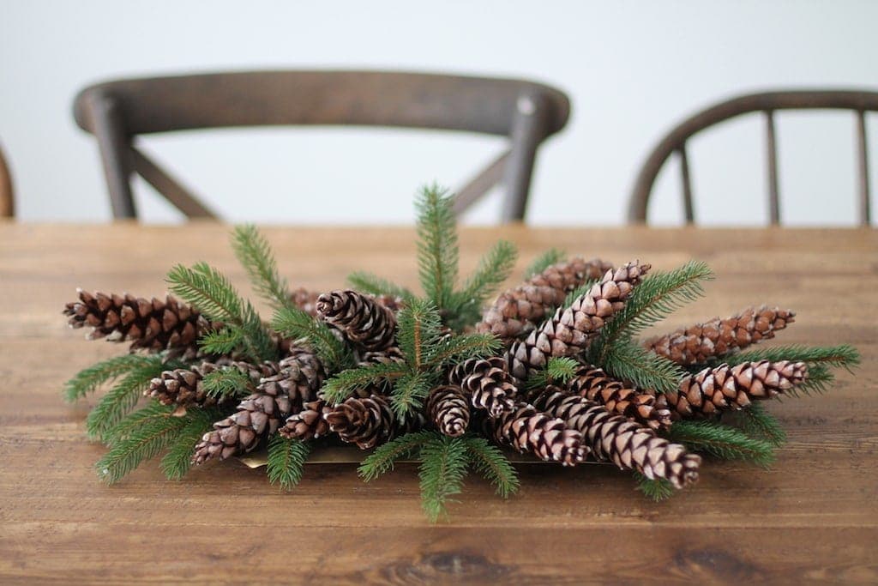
(1) please estimate depth for the holiday centerpiece arrangement
[metres] A rough figure will do.
Solution: roughly 1.04 m
(2) Judge whether the small pine cone at (622,439) lies more than 2.2 m away from the camera. True or false?
Solution: false
(3) please estimate depth for the evergreen sprig at (652,304)
[metres] A rough figure will do.
Solution: roughly 1.04 m
(4) Measure the cluster of pine cones at (471,380) to the holiday centerpiece arrangement at (439,371), straight line. [metres] A rough figure will do.
Solution: roughly 0.03 m
(5) Now determine: the surface at (135,261) or the cluster of pine cones at (471,380), which is farther from the camera?
Solution: the surface at (135,261)
(6) Estimate how far from the lens the surface at (753,266) is. [metres] A rough figure will do.
Solution: roughly 1.47 m
(7) Is the surface at (103,247) at a shallower depth than the surface at (572,342)? True or false?
Solution: false
